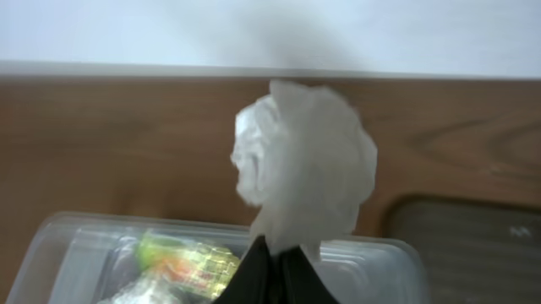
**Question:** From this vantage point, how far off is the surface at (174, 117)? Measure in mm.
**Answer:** 404 mm

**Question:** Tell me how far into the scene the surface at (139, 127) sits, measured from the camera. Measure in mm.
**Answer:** 404 mm

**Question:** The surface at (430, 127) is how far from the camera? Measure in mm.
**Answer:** 358 mm

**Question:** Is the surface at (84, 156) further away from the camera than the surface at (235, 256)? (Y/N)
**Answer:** Y

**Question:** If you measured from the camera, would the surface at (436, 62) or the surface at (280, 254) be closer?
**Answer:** The surface at (280, 254)

